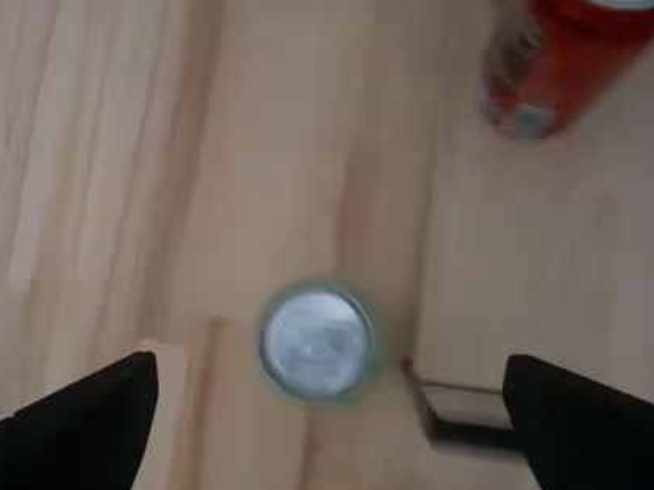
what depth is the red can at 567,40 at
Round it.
Around 20 cm.
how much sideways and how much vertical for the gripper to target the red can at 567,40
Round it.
10 cm right and 8 cm up, then it's aligned.
